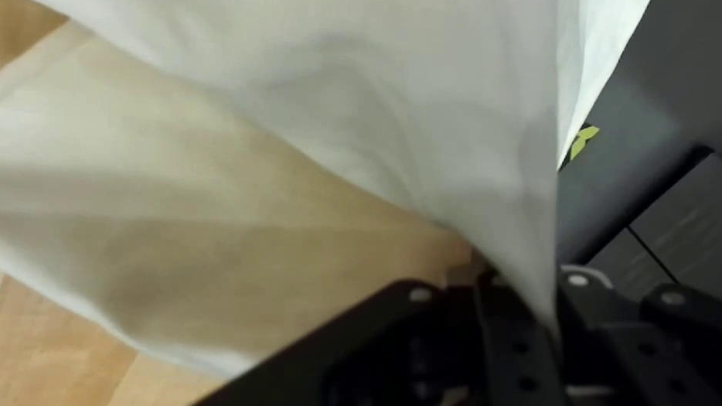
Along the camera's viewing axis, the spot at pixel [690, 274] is 178.3 cm out.
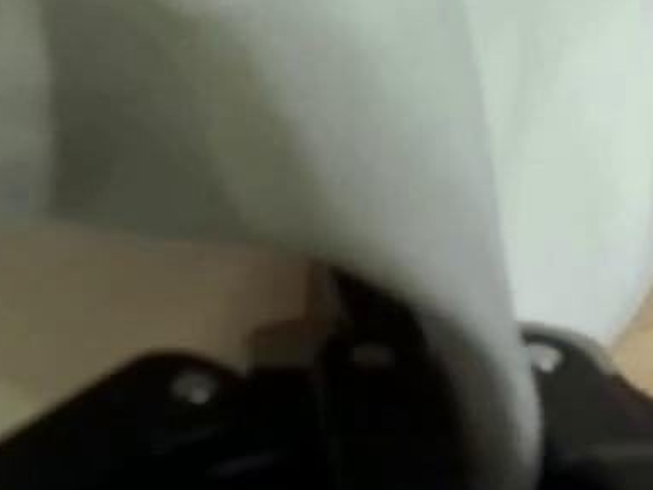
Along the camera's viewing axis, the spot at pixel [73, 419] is 11.2 cm out.
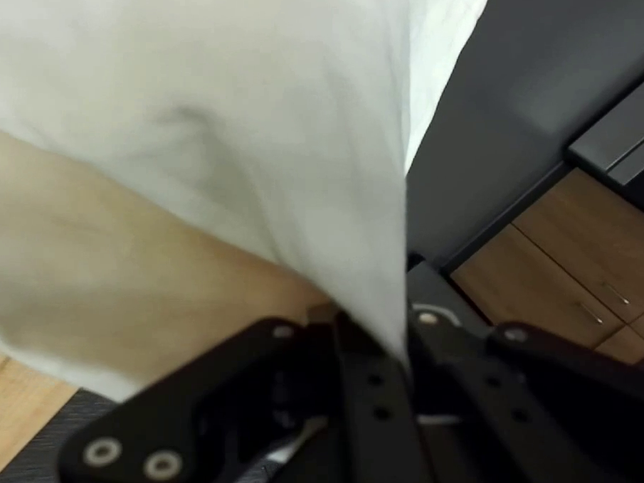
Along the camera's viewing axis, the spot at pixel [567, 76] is 188.0 cm out.
